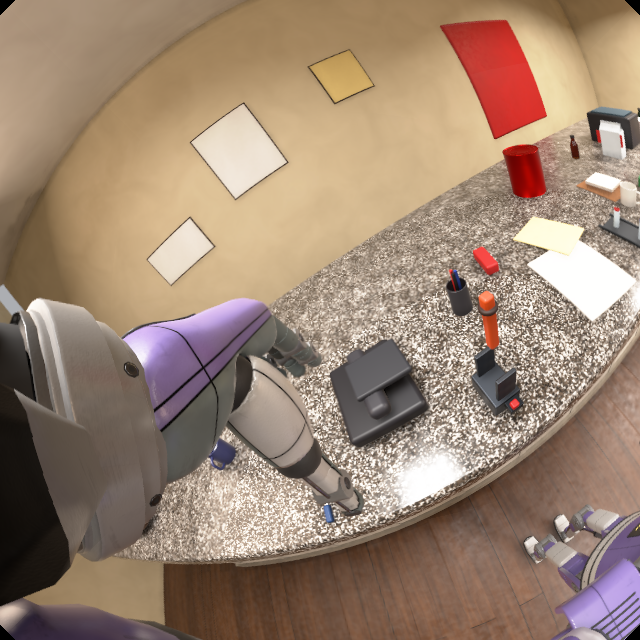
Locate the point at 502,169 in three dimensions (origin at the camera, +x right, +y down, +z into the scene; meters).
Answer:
(1.136, -0.937, 1.198)

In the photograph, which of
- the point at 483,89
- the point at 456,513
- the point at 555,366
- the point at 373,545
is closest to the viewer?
the point at 555,366

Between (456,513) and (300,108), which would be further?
(300,108)

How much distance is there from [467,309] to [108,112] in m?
2.442

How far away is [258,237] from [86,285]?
1610 millimetres

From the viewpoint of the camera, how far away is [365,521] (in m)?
0.487

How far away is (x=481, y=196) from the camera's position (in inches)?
44.33

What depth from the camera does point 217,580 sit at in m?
1.386

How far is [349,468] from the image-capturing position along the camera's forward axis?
0.614 meters

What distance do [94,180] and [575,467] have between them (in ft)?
12.033

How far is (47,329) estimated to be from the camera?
0.105ft

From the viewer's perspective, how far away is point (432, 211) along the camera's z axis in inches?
50.61

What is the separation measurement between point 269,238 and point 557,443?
2.371 meters

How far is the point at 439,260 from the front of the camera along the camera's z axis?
3.226 ft

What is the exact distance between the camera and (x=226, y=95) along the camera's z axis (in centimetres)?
123.6

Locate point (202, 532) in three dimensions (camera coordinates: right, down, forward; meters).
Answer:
(-0.408, 0.738, 0.654)

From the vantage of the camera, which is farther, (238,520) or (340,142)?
(340,142)

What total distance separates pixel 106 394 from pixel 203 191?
76.21 inches

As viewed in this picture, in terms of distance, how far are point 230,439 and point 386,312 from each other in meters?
0.772

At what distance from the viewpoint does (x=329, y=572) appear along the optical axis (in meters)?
1.189

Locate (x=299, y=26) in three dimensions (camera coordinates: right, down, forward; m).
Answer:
(-0.140, -2.000, 1.010)

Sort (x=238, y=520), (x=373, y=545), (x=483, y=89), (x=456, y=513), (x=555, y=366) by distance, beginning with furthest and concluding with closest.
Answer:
(x=483, y=89) → (x=373, y=545) → (x=456, y=513) → (x=238, y=520) → (x=555, y=366)

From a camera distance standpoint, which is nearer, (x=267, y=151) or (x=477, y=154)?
(x=267, y=151)
